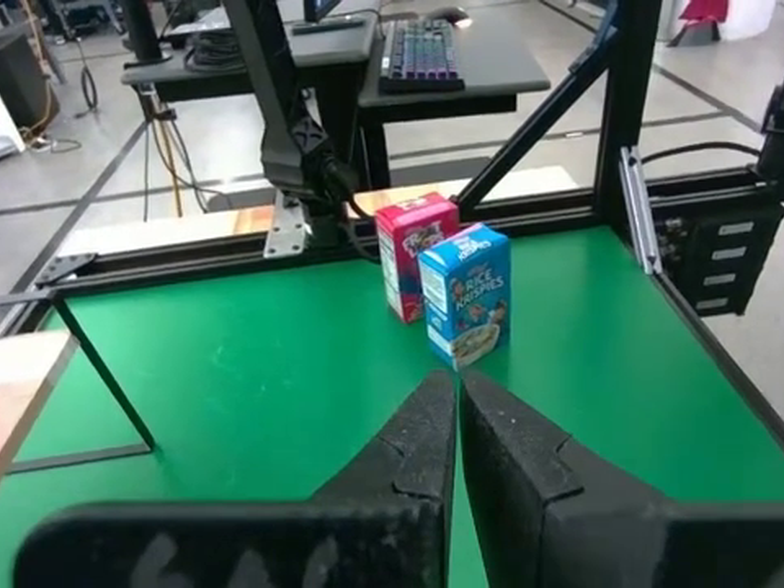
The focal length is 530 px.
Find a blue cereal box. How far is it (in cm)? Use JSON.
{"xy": [466, 268], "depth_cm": 45.1}
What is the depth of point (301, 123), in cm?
57.5
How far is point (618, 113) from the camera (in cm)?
60.4
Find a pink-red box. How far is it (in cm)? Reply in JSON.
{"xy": [415, 221], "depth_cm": 51.0}
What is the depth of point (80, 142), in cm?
361.0
